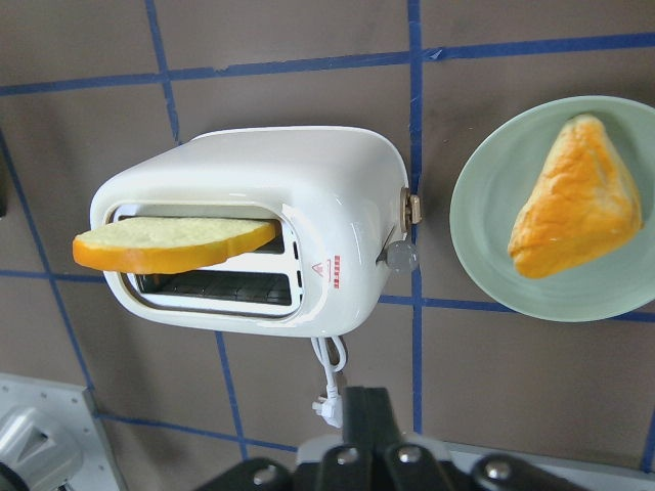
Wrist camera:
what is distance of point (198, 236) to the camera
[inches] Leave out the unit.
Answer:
11
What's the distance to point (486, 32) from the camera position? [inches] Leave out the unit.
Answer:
15
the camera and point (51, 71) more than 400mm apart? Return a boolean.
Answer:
true
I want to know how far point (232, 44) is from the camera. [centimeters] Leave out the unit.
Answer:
44
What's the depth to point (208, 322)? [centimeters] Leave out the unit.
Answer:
37
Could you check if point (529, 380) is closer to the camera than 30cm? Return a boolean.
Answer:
false
